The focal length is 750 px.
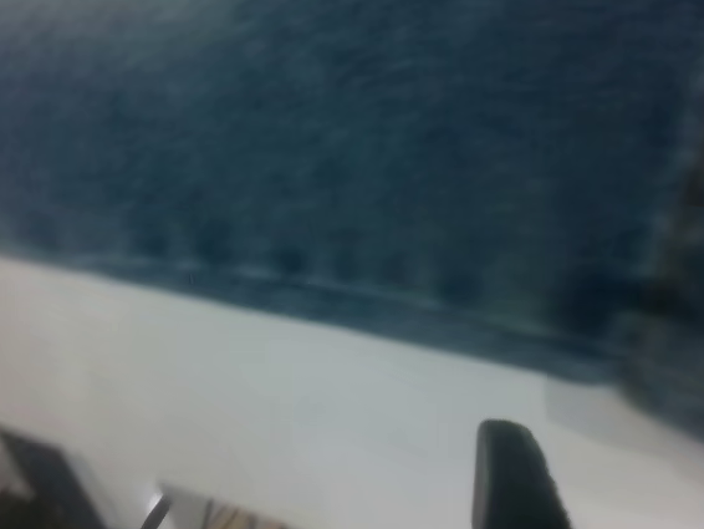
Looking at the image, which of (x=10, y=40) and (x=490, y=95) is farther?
(x=10, y=40)

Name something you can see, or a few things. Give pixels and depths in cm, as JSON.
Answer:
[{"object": "denim", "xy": [322, 126], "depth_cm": 12.6}]

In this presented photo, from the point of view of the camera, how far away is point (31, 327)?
21.5cm

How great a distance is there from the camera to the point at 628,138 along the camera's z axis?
10.3cm

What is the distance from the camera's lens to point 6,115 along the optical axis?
0.160 metres

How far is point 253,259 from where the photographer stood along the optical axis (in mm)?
149

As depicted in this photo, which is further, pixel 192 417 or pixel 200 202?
pixel 192 417

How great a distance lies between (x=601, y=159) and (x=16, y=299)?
16.7cm

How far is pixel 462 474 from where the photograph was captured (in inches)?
6.22

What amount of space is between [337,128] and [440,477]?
80mm

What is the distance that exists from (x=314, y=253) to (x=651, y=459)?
0.228ft

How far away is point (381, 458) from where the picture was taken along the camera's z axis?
16.8 cm

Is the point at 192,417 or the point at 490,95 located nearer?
the point at 490,95

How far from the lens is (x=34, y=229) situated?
0.580 ft

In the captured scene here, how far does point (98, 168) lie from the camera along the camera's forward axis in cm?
15.6

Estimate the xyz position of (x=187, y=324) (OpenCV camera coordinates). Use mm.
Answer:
(-39, 14, 179)

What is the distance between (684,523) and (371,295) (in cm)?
6.8

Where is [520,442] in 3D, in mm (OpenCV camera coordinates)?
(25, 26, 111)
